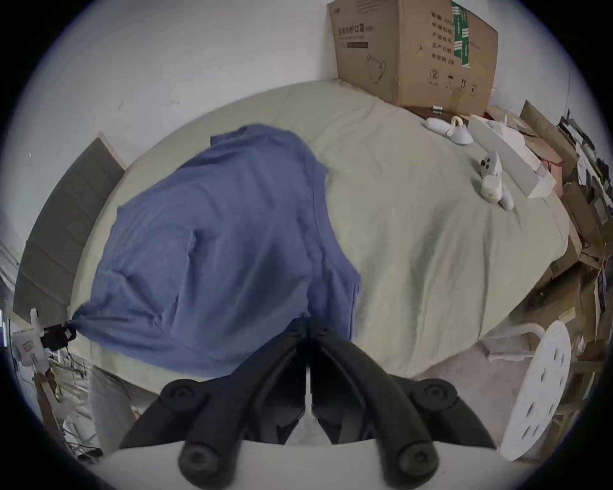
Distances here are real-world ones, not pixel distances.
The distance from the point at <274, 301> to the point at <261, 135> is thirty-two centimetres.
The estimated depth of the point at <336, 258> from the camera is twenty centimetres.
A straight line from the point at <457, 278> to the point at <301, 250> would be nineteen centimetres long.
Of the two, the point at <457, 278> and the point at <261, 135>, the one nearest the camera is the point at <457, 278>.
